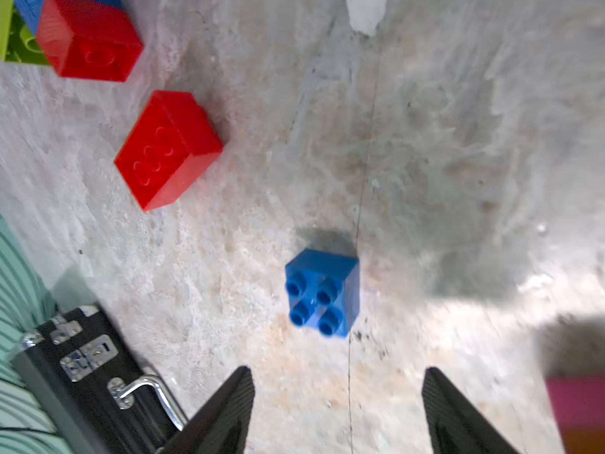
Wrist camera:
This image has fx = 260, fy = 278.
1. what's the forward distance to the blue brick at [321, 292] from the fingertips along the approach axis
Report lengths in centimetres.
2.9
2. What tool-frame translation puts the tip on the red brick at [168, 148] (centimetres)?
8.4 left, then 6.3 up, then 7.0 forward
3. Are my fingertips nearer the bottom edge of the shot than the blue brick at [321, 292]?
yes
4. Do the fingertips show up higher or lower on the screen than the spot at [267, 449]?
higher
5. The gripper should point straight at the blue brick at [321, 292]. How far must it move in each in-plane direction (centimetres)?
0.7 left, then 1.2 up
